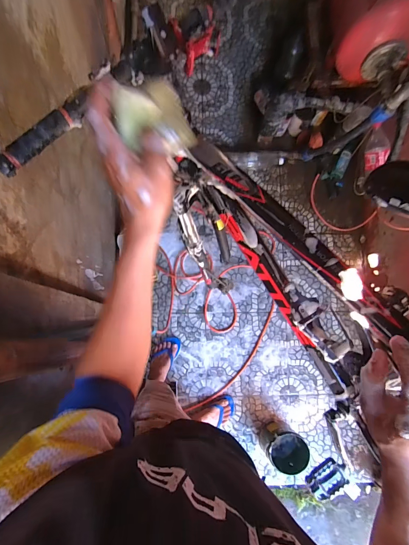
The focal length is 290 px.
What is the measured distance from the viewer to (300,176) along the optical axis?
1.632m

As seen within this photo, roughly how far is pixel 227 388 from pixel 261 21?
2.040 m

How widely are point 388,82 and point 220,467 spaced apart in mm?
1420

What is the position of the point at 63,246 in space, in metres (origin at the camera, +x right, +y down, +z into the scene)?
(-0.401, -0.068, 0.834)

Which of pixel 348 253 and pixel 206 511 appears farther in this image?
pixel 348 253

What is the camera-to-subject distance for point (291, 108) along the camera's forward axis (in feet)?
4.550

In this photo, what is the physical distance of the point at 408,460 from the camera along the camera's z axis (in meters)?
0.307

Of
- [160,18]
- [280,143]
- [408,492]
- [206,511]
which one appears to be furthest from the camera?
[280,143]

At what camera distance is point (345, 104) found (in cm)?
141.4

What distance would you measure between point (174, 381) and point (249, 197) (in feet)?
3.704

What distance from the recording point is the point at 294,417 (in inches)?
54.07

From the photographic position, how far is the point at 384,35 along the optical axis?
1132 mm

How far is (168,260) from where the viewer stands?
150.6 centimetres

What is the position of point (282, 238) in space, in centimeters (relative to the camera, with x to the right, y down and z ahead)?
(11.4, -4.8, 44.0)

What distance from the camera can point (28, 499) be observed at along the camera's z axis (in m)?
0.158

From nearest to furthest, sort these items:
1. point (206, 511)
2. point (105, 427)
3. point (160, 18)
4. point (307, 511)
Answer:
point (206, 511) → point (105, 427) → point (160, 18) → point (307, 511)

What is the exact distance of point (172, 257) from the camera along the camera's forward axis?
4.959ft

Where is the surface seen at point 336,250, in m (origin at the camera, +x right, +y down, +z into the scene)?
(0.696, -0.109, 1.587)

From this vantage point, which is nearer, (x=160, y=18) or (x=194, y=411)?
(x=160, y=18)

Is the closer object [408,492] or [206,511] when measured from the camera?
[206,511]

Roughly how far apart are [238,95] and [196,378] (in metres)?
1.529

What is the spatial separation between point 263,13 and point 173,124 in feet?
6.472

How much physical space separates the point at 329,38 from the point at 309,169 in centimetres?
51.9
